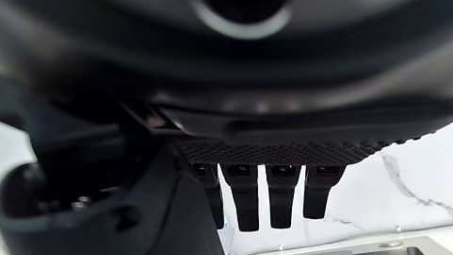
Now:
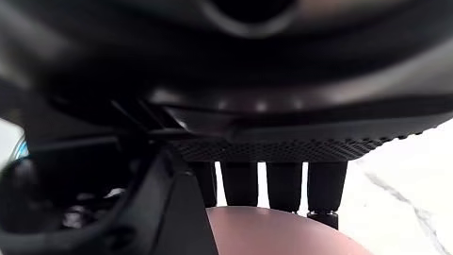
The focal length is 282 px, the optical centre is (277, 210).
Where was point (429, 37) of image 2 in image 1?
on the gripper
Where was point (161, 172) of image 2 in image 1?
on the gripper
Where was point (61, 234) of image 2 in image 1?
on the gripper
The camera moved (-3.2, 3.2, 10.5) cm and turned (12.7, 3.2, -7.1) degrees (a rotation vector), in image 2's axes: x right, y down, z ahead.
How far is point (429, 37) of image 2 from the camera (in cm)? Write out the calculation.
In image 1: it moves with the camera, so can't triangulate
Depth by eye ≈ 5.0 cm
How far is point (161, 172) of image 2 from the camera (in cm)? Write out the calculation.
In image 1: it moves with the camera, so can't triangulate
Depth by eye ≈ 5.0 cm
